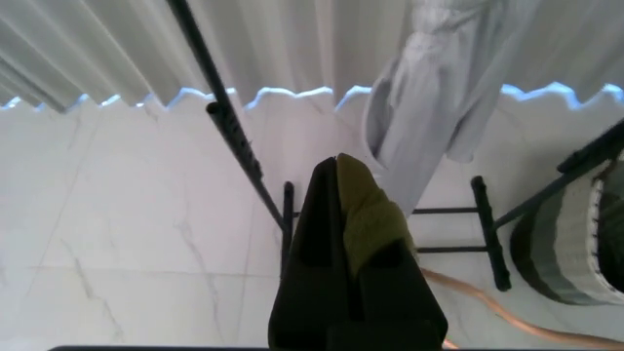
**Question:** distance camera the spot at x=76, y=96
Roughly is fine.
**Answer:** Approximately 1.5 m

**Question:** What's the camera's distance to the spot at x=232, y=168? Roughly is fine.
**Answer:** Approximately 1.4 m

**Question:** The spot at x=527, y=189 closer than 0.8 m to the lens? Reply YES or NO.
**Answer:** NO

